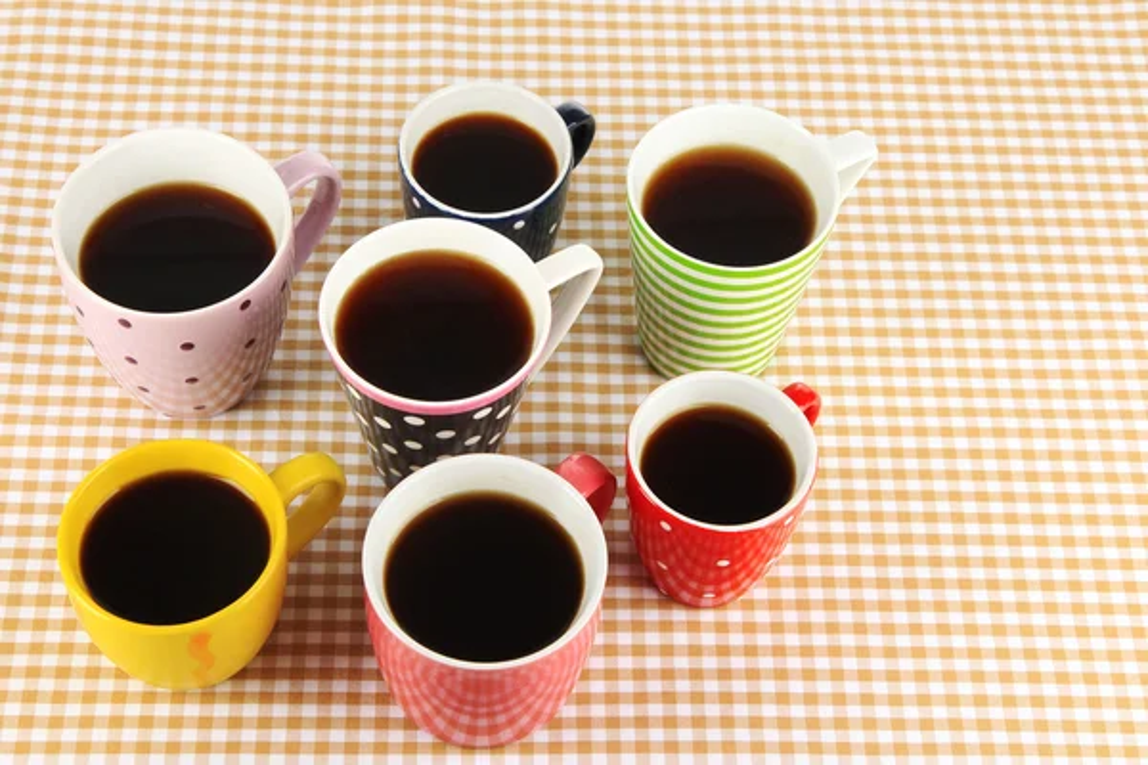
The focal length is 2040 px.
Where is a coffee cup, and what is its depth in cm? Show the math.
Pixel: (507, 677)
Endpoints: (450, 743), (527, 463)
Apparent size = √((527 − 450)² + (743 − 463)²) = 290 px
Actual size ≈ 10.2 cm
Depth = focal length × actual size ÷ apparent size = 2040 × 10.2 ÷ 290 = 71.8 cm
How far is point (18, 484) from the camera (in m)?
0.79
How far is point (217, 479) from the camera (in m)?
0.73
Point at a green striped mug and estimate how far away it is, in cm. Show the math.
Pixel: (728, 293)
Endpoints: (672, 375), (783, 117)
Apparent size = √((783 − 672)² + (375 − 117)²) = 281 px
Actual size ≈ 11.0 cm
Depth = focal length × actual size ÷ apparent size = 2040 × 11.0 ÷ 281 = 79.9 cm
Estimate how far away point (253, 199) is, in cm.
78.6
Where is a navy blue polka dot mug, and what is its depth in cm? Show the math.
Pixel: (479, 412)
Endpoints: (368, 448), (574, 245)
Apparent size = √((574 − 368)² + (448 − 245)²) = 289 px
Actual size ≈ 10.7 cm
Depth = focal length × actual size ÷ apparent size = 2040 × 10.7 ÷ 289 = 75.5 cm
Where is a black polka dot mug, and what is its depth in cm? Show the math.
Pixel: (213, 331)
Endpoints: (159, 412), (220, 136)
Apparent size = √((220 − 159)² + (412 − 136)²) = 283 px
Actual size ≈ 10.7 cm
Depth = focal length × actual size ÷ apparent size = 2040 × 10.7 ÷ 283 = 77.1 cm
